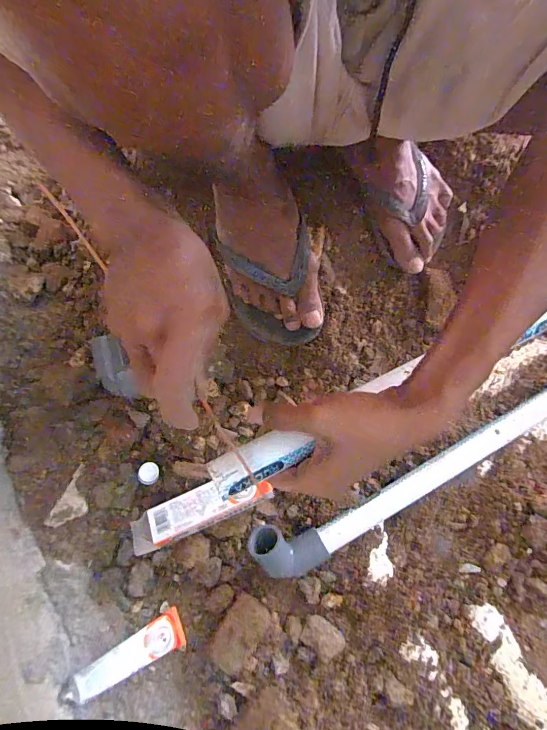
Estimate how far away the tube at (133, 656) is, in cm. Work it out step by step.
Edge pixels: (68, 701), (181, 621)
True size ≈ 14.7 cm
Size in pixels = √((181 − 68)² + (701 − 621)²) = 138 px
Focal length ≈ 390 px
Depth = focal length × true size ÷ size in pixels = 390 × 14.7 ÷ 138 = 41.5 cm
